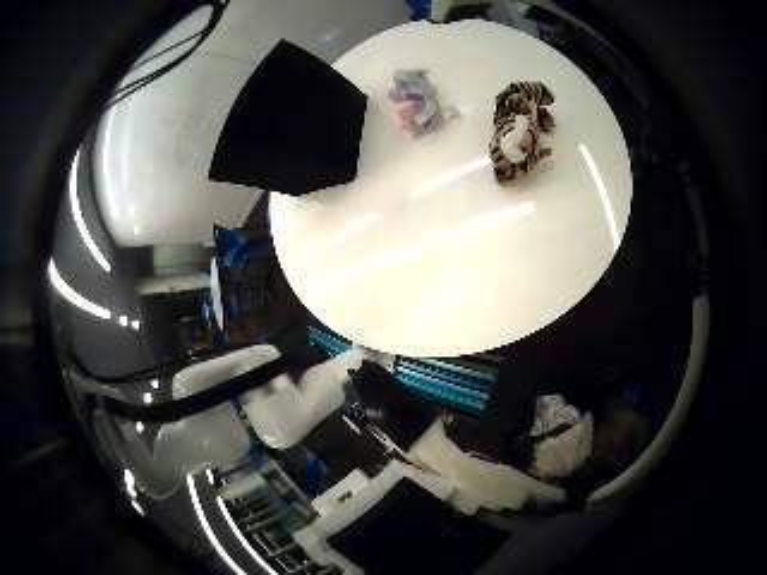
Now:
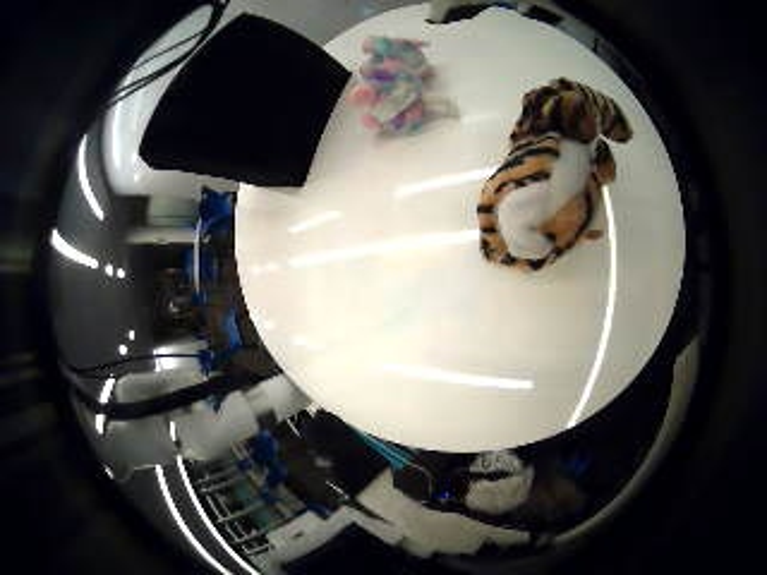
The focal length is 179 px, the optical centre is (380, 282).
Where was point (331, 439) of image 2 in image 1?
[409, 404]
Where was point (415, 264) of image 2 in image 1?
[462, 200]
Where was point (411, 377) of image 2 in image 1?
[481, 276]
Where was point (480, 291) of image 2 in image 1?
[505, 202]
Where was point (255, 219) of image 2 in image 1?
[301, 221]
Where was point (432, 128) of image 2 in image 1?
[447, 125]
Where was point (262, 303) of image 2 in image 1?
[323, 287]
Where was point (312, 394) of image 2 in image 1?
[391, 346]
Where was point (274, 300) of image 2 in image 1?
[339, 277]
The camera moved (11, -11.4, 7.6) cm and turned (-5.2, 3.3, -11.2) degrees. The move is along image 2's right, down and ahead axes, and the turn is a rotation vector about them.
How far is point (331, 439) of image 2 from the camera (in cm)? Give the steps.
In image 1: (409, 404)
Lens distortion: too large to triangulate
Depth ≈ 33.8 cm
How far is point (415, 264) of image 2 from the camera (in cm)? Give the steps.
In image 1: (462, 200)
Lens distortion: too large to triangulate
Depth ≈ 18.4 cm
